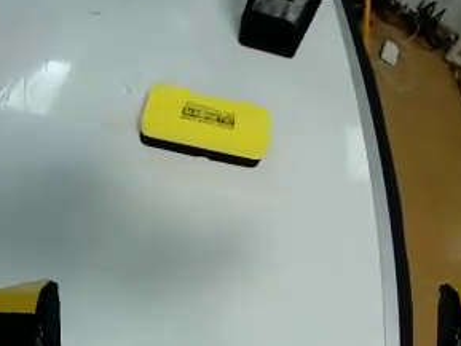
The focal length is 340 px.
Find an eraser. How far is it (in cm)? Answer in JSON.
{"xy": [203, 123], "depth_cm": 28.3}
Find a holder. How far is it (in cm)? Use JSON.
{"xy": [278, 16], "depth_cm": 35.6}
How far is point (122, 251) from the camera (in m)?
0.228
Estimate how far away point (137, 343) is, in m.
0.194
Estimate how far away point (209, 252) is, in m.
0.247
